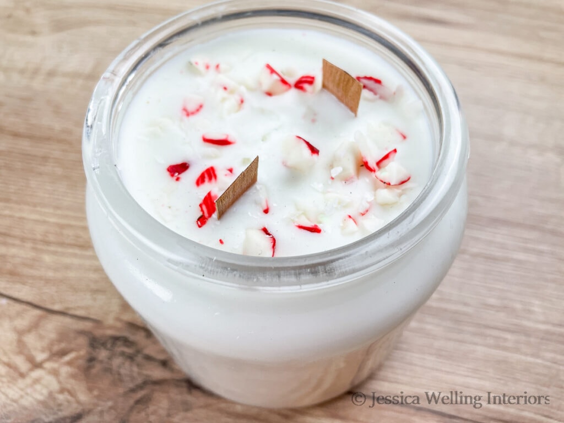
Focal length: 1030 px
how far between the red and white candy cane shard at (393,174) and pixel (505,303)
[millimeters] Around 68 millimeters.
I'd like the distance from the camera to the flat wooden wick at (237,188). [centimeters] Its depth is about 22.7 centimeters.
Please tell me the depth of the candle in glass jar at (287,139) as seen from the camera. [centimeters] The candle in glass jar at (287,139) sits about 24.1 centimeters away.
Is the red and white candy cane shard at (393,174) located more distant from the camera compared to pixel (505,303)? No.
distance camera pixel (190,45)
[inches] 10.5 inches.
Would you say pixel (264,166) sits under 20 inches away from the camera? Yes.
